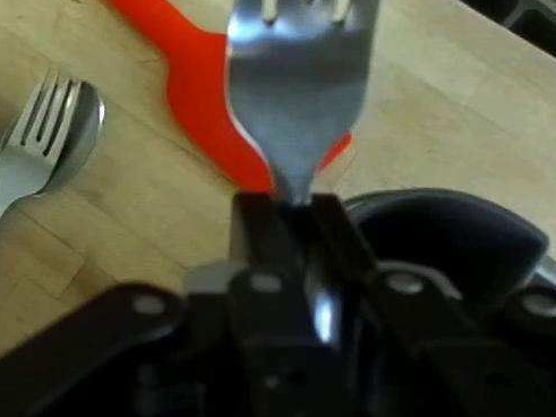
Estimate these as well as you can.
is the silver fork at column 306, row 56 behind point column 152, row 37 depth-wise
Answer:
Nope
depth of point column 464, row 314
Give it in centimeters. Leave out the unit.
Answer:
12.7
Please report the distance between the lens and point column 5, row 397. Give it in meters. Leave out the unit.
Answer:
0.097
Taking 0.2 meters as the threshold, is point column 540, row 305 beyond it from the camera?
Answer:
Nope
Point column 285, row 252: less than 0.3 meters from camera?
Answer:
Yep
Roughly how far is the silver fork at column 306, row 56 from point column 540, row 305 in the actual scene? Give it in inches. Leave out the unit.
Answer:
2.4
